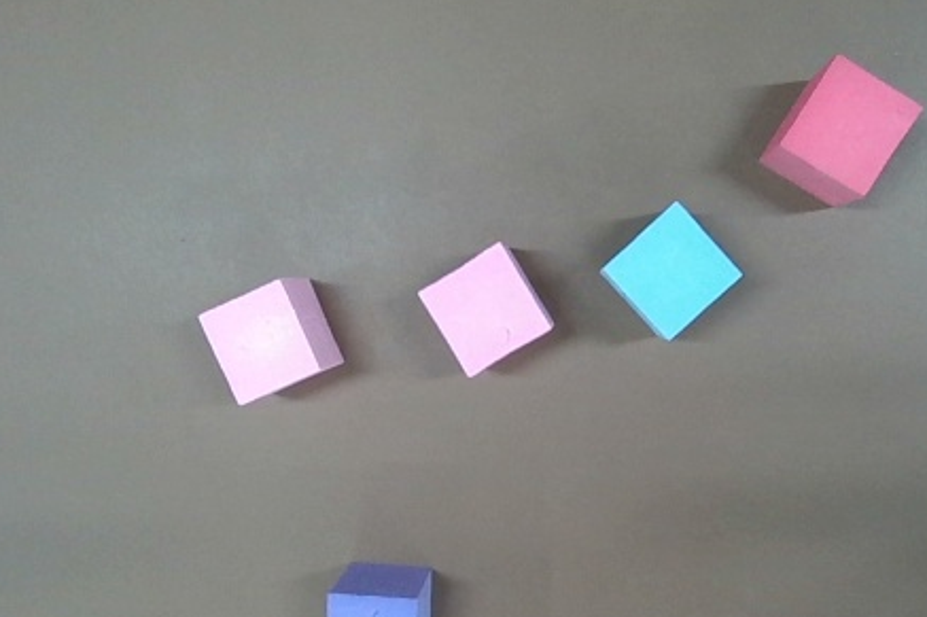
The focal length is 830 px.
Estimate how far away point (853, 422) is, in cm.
56.0
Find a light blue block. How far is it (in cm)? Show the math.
Position in the image: (671, 272)
Edge pixels: (632, 308), (709, 238)
Size in the image = sqrt((709 - 632)^2 + (308 - 238)^2) = 104 px
True size ≈ 6.1 cm
Distance from the camera = focal length * true size / size in the image = 830 * 6.1 / 104 = 48.7 cm
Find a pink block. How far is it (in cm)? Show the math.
Position in the image: (851, 119)
Edge pixels: (796, 105), (885, 162)
Size in the image = sqrt((885 - 796)^2 + (162 - 105)^2) = 106 px
True size ≈ 6.2 cm
Distance from the camera = focal length * true size / size in the image = 830 * 6.2 / 106 = 48.5 cm
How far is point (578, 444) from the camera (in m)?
0.575
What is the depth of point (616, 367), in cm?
56.5
